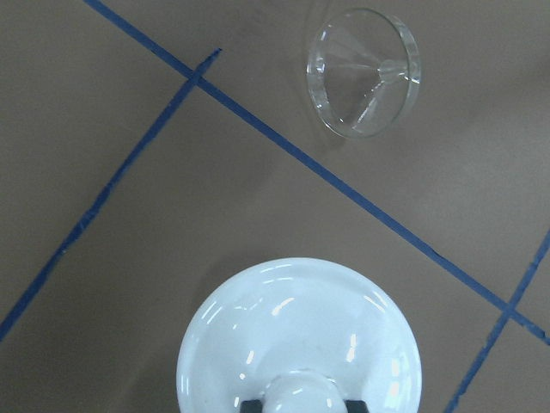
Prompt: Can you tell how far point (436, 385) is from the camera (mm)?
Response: The camera is 401 millimetres from point (436, 385).

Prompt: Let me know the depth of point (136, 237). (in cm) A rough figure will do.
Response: Estimated at 38 centimetres.

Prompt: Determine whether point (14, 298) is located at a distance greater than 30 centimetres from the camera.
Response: Yes

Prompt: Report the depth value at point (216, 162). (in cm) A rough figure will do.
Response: About 39 centimetres from the camera.

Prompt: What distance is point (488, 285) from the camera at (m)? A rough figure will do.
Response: 0.41 metres from the camera.

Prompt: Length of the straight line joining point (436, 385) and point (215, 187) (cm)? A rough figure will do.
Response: roughly 30 centimetres

